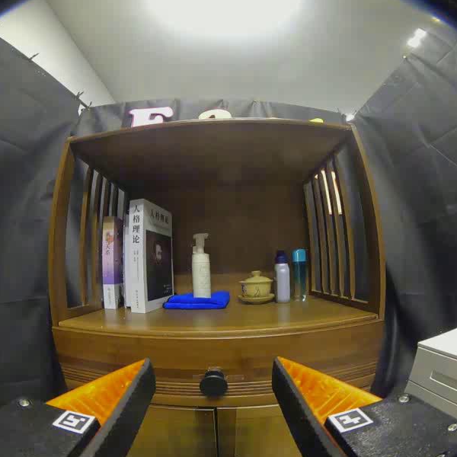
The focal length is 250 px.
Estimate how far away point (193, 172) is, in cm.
59.5
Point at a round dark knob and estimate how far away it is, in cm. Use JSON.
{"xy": [213, 385], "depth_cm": 28.7}
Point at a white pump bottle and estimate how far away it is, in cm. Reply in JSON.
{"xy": [199, 259], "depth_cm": 59.5}
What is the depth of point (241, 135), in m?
0.417
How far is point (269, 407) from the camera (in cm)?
31.4
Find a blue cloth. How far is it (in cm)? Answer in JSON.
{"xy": [183, 301], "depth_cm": 53.8}
